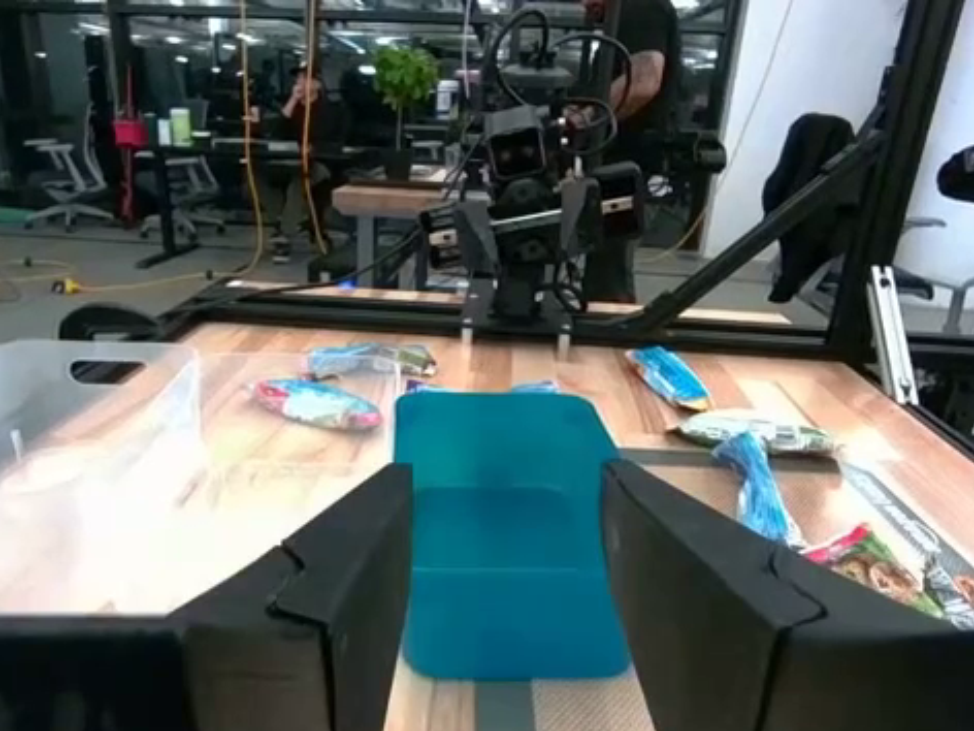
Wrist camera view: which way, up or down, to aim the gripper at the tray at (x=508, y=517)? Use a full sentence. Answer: To line up on the tray at (x=508, y=517), the camera view shows the gripper should go down.
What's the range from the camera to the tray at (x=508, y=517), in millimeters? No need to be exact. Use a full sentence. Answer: Measured from the camera, the tray at (x=508, y=517) is 430 millimetres away.
